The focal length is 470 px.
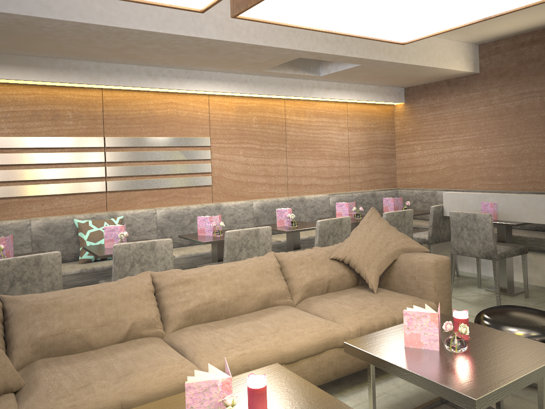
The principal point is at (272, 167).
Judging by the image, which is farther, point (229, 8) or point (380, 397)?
point (229, 8)

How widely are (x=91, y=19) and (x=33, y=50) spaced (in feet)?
3.06

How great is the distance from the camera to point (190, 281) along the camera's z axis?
250 centimetres

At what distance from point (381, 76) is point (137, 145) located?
279cm

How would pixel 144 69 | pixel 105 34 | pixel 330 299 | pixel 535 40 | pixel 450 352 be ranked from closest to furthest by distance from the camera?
pixel 450 352 → pixel 330 299 → pixel 105 34 → pixel 144 69 → pixel 535 40

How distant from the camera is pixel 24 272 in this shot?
8.65ft

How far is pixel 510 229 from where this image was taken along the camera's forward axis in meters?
4.24

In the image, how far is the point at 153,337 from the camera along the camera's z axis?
233 centimetres

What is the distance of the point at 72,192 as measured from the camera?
415 cm

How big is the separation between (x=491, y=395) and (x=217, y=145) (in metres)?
3.74

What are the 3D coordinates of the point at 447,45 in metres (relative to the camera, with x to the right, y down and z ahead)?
(1.88, -1.31, 5.05)

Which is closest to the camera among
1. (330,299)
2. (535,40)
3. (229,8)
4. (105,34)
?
(330,299)

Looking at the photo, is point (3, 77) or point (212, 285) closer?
point (212, 285)

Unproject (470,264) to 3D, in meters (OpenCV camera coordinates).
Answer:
(2.10, 1.03, 4.99)

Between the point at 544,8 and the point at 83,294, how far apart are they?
4266mm

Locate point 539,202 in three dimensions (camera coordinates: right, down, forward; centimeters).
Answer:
(221, 29, 388)

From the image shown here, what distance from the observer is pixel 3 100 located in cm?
390

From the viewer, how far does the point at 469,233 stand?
3962 millimetres

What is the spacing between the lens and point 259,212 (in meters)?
5.03

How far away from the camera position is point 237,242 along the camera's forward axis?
3393 mm

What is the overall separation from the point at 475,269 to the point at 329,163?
2002mm

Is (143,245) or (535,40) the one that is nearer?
(143,245)

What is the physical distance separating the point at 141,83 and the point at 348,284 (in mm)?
2635
